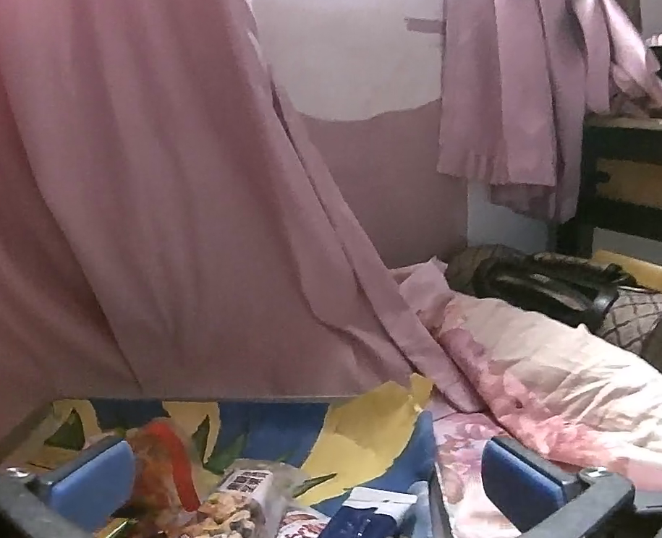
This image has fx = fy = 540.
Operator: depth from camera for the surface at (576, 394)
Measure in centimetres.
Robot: ~41.4 cm
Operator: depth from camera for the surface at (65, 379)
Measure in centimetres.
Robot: ~51.5 cm
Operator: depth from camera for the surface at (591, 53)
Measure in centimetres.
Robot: ~69.9 cm
